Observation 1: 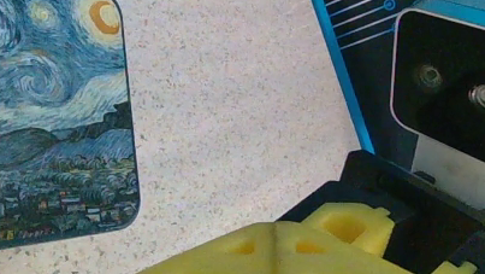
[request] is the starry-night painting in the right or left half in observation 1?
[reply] left
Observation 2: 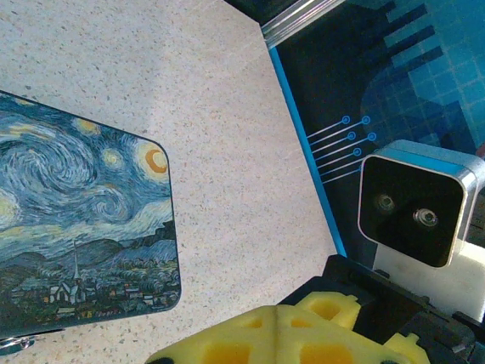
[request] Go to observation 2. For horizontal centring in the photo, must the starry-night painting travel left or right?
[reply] right
